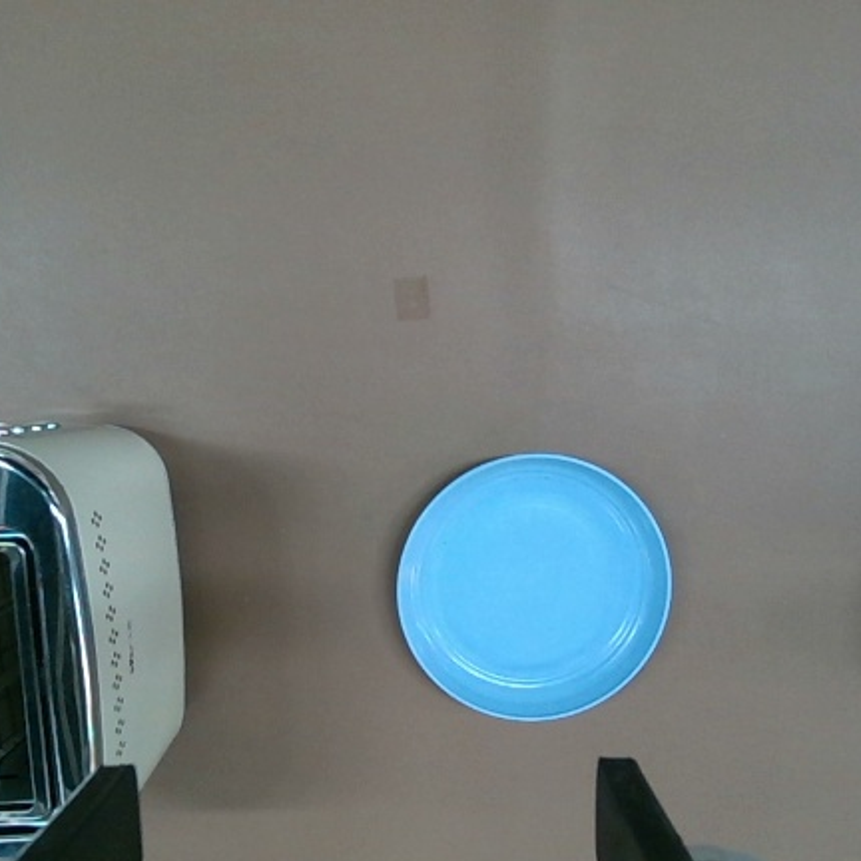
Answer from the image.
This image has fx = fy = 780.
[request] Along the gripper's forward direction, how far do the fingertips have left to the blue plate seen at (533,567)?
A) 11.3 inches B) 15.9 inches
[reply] B
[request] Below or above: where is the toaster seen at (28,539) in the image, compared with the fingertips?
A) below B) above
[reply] B
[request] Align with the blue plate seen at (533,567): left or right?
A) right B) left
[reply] A
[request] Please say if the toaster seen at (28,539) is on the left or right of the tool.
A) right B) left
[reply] B
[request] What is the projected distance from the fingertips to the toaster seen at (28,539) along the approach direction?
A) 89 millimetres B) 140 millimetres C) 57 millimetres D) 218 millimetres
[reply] D
